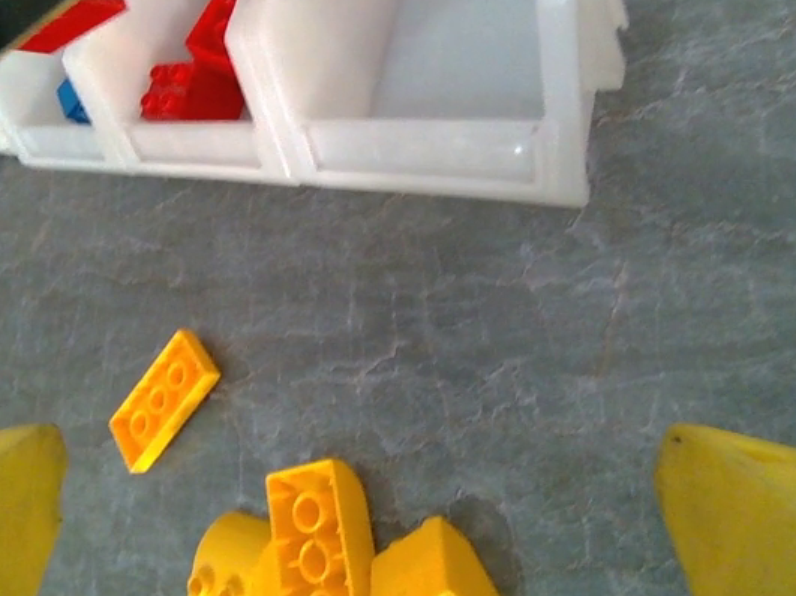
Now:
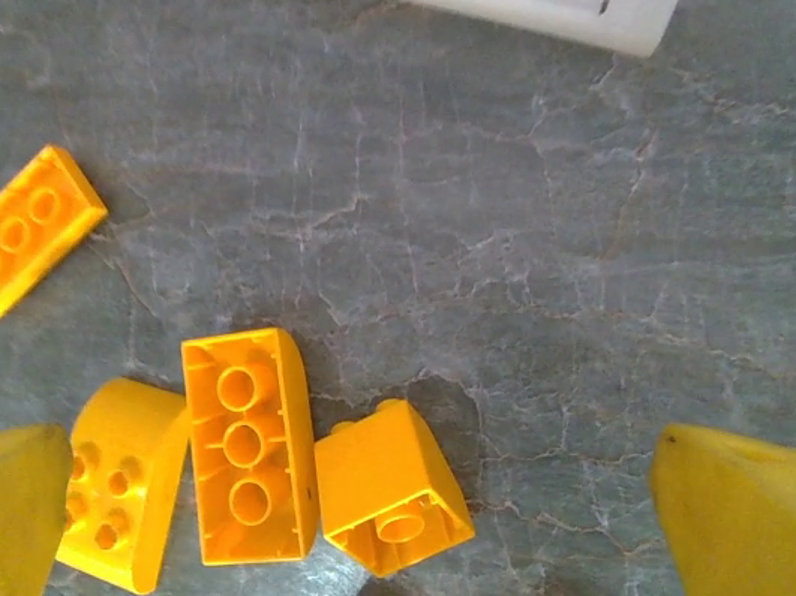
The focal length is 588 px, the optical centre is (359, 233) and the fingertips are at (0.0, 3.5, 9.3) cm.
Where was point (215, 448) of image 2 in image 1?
[294, 566]
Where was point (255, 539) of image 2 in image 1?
out of view
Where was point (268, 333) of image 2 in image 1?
[326, 463]
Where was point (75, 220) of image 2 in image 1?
[196, 385]
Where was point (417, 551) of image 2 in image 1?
out of view
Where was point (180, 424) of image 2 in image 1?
[270, 547]
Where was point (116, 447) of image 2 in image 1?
[225, 568]
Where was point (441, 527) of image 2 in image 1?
out of view
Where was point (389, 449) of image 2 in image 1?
[422, 558]
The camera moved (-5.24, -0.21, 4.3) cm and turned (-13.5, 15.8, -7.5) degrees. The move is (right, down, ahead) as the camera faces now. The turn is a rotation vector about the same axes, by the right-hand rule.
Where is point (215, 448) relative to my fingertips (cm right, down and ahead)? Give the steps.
Match in image 1: (294, 566)
Lens distortion: small
With the camera's turn undone = (294, 566) rotated by (13.5, -15.8, 7.5) degrees = (101, 398)
Disparity in x = 101 - 215 = -114 px
Pixels from centre = 101 - 359 = -258 px
Depth = (focal length · move right - pixels from centre · move ahead) / disparity = (588 · (-5.24) - (-258) · 4.3) / (-114) = (-3081.12 - (-1109.4)) / (-114) = -1971.72 / (-114) = 17.3 cm
Right of the camera = (x - centre x) · depth / focal length = (215 - 359) · 17.3 / 588 = -4.2 cm
Down from the camera = (y - centre y) · depth / focal length = (448 - 233) · 17.3 / 588 = 6.3 cm
Offset = (right, down, depth) - fingertips = (-4.2, 6.3, 17.3) - (0.0, 3.5, 9.3) = (-4.2, 2.8, 8.0) cm
Would the fingertips close on that exact spot? no
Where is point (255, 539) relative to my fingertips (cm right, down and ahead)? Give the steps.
Match in image 1: out of view, so can't triangulate
Estimated depth ≈ 16.6 cm
Right of the camera ≈ -3.0 cm
Down from the camera ≈ 8.8 cm
Offset = (right, down, depth) - fingertips = (-3.0, 8.8, 16.6) - (0.0, 3.5, 9.3) = (-3.0, 5.3, 7.3) cm
Would the fingertips close on that exact spot? no
